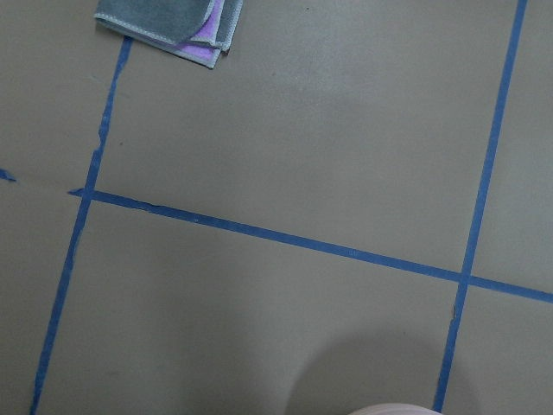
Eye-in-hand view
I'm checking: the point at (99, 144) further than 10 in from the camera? Yes.
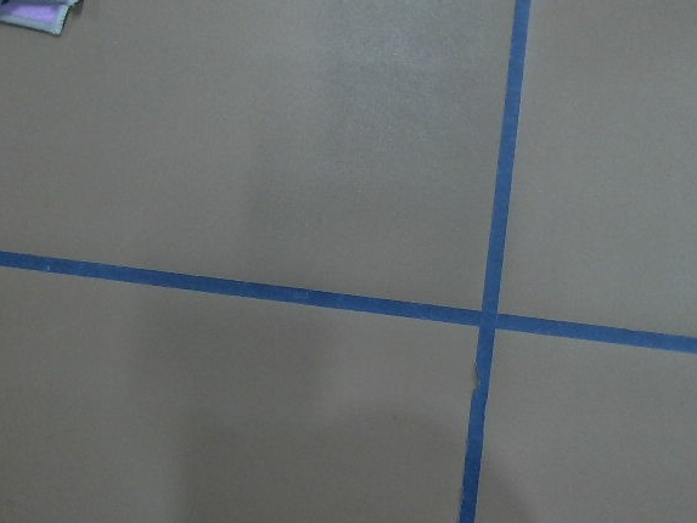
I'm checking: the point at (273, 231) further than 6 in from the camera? Yes.
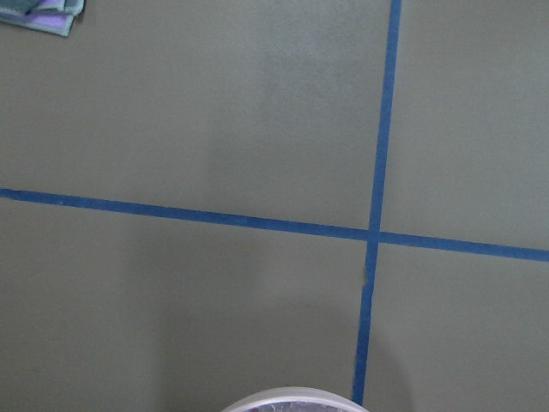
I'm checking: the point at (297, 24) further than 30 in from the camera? No.
